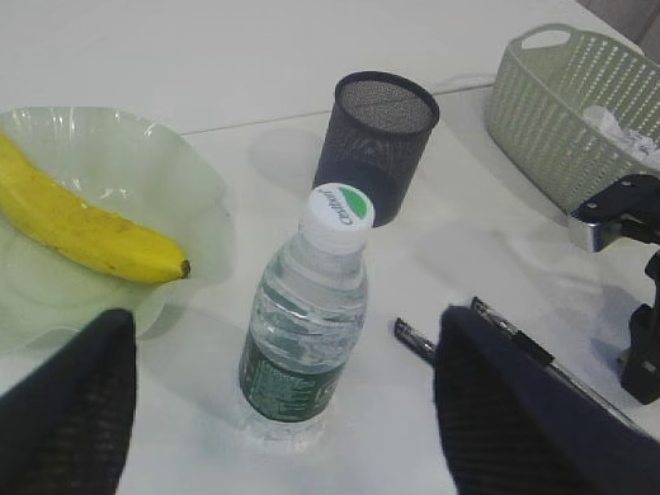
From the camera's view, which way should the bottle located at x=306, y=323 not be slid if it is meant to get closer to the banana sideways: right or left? right
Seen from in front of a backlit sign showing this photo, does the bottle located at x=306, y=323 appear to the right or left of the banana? right
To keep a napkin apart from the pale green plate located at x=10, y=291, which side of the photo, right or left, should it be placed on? right
